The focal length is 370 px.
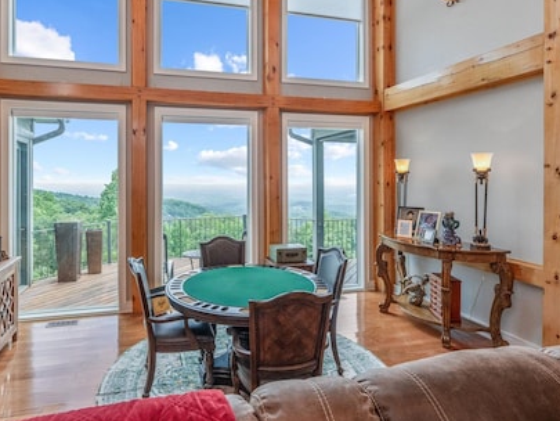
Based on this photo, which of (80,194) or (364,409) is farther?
(80,194)

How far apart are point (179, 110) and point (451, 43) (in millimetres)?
3106

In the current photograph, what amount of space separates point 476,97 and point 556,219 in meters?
1.47

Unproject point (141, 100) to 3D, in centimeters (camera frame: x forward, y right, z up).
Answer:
(386, -156, 124)

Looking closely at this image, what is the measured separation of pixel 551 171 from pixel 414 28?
243 cm

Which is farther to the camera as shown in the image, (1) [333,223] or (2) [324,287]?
(1) [333,223]

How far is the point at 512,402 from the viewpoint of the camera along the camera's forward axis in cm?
116

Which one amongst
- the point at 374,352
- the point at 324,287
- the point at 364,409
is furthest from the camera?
the point at 374,352

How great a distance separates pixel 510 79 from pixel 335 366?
2.95 metres

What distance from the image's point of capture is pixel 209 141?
171 inches

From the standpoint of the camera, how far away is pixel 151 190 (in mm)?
4085

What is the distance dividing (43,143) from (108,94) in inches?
34.0

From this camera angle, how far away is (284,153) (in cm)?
462

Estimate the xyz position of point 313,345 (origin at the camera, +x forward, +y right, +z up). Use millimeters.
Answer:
(2079, 160, -716)

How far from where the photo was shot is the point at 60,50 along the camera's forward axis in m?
3.60

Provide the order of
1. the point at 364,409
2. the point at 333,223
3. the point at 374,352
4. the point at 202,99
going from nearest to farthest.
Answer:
the point at 364,409
the point at 374,352
the point at 202,99
the point at 333,223

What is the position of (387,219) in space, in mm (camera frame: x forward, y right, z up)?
(5031, 1364, -92)

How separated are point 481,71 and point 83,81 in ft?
13.4

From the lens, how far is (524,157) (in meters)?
3.56

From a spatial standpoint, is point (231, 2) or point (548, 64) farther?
point (231, 2)

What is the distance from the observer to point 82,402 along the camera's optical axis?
240 cm

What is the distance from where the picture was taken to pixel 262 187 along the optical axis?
14.9 feet

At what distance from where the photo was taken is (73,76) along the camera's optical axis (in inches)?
144
